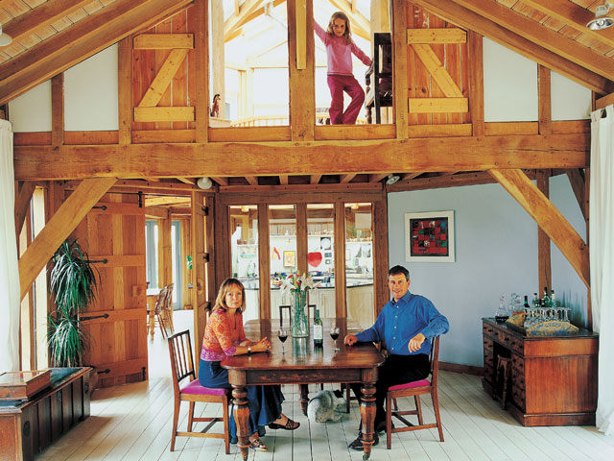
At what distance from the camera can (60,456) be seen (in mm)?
4188

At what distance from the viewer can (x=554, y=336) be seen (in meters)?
4.69

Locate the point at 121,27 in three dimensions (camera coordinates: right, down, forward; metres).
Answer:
(-1.71, -1.87, 4.84)

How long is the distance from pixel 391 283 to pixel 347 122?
2.08 meters

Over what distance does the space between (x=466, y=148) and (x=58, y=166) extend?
3805 millimetres

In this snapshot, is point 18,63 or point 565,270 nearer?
point 18,63

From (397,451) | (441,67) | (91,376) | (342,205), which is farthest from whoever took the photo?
(342,205)

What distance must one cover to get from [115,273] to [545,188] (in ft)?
16.7

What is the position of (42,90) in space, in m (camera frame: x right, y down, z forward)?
(-2.48, -1.31, 4.94)

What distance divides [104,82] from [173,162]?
3.31 feet

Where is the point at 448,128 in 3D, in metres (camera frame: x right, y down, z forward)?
(1.32, -0.96, 4.93)

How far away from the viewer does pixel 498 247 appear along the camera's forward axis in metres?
6.38

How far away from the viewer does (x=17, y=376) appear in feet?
13.9

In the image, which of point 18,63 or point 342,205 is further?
point 342,205

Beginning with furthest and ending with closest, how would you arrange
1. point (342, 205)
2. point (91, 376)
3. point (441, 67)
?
1. point (342, 205)
2. point (91, 376)
3. point (441, 67)

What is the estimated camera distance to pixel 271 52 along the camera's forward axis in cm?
1210

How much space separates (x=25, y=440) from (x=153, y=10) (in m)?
3.79

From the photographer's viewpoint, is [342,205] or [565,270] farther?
[342,205]

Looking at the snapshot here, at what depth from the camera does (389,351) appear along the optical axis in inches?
178

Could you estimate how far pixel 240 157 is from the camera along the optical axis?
4914 mm

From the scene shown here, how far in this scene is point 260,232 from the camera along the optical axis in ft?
24.3

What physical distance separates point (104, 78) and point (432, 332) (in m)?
3.75

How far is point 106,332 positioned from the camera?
6301 mm
